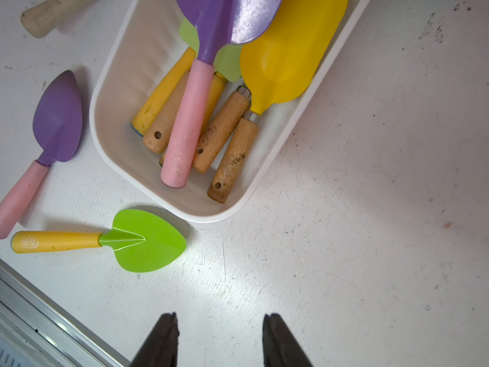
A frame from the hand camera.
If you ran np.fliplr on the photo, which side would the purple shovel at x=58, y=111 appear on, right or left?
right

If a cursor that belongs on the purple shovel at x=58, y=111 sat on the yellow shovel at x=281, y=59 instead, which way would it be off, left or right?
right

